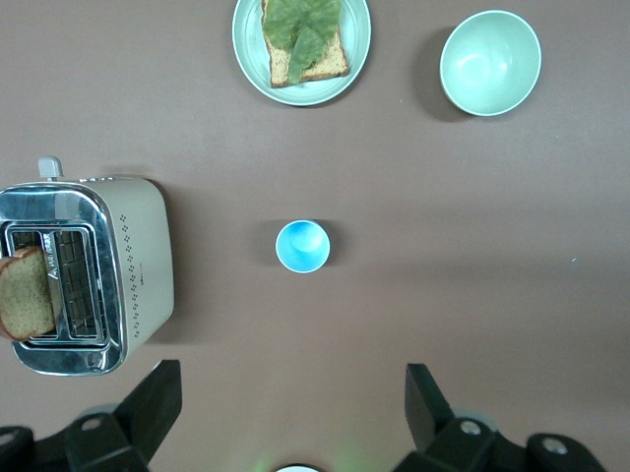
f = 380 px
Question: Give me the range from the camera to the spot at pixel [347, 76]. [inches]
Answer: 22.0

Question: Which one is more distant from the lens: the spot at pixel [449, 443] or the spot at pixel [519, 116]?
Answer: spot at pixel [519, 116]

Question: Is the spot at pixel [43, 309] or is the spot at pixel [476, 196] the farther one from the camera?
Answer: spot at pixel [476, 196]

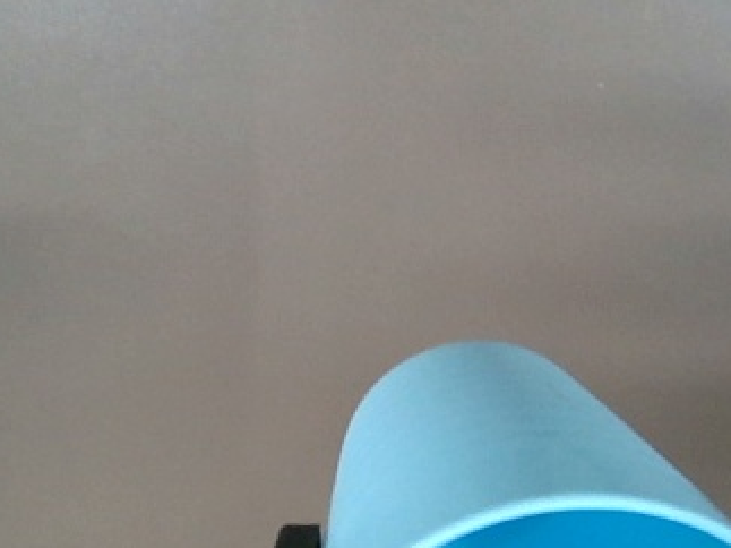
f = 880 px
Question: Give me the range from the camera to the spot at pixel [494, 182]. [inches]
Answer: 20.2

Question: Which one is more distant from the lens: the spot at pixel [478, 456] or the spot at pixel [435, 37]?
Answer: spot at pixel [435, 37]

